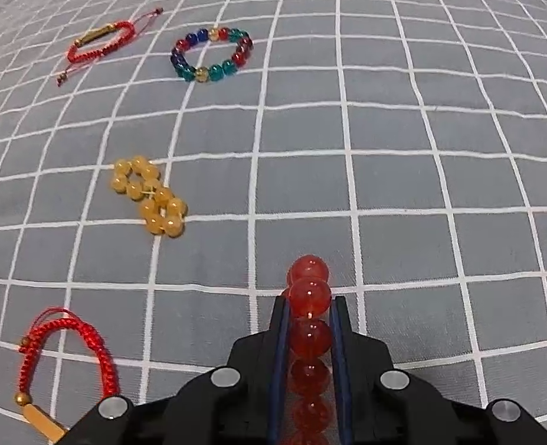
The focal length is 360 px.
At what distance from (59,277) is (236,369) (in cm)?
14.0

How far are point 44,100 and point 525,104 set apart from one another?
1.187ft

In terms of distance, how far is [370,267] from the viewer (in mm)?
160

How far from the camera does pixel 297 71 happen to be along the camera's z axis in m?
0.22

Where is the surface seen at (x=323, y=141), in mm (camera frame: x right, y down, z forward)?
(27, -44, 193)

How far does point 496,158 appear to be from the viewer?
0.585 feet

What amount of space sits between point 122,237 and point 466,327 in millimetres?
172

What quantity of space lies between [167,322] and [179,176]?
78 millimetres

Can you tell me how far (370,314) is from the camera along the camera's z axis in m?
0.15

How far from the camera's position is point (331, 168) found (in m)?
0.18

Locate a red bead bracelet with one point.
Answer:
(310,290)

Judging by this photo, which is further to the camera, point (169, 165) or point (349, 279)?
point (169, 165)

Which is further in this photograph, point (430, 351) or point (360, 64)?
point (360, 64)

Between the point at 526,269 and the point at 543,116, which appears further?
the point at 543,116

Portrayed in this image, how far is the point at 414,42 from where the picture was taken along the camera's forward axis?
0.23 meters

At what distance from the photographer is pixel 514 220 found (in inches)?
6.30

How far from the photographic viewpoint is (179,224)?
0.571 ft

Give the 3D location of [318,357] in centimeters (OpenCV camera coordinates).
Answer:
(1.3, 4.2, 10.7)
